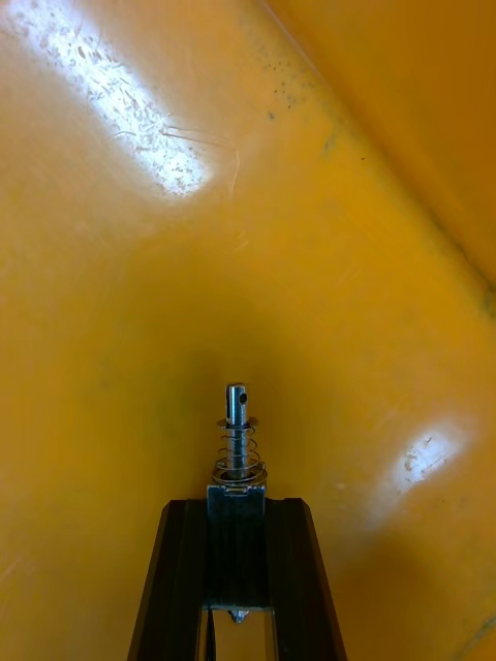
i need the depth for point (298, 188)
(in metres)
0.101
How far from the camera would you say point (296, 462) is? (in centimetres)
10.9
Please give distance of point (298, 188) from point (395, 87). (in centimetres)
2.9
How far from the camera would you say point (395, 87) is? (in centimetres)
8.6
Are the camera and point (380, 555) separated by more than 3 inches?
Yes
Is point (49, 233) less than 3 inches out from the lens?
No
